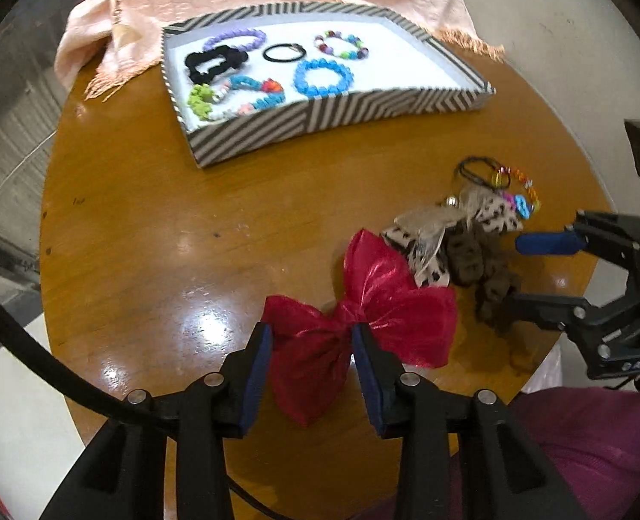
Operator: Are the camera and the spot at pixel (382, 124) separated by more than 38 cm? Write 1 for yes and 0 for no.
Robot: 0
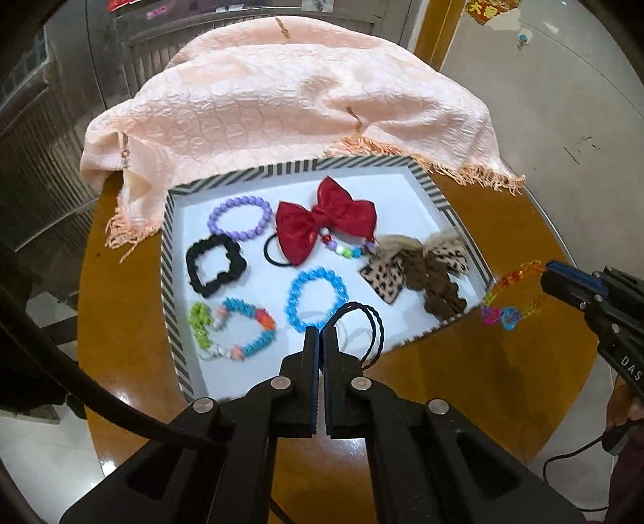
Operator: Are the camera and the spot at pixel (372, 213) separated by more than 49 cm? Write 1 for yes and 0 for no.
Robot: 0
